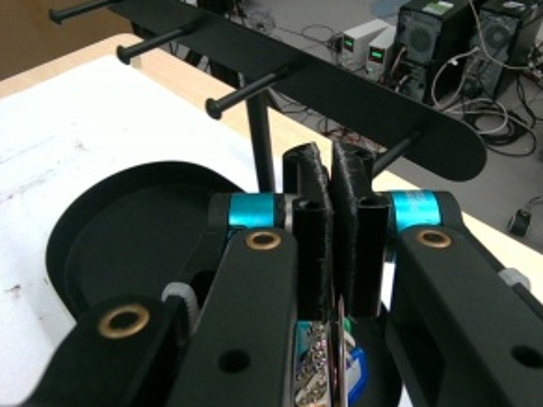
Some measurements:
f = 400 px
depth to the spot at (49,39): 1698 millimeters
deeper object, the spot at (99,125) vs the spot at (476,118): The spot at (476,118)
the spot at (484,118) distance to camera: 1424 millimeters
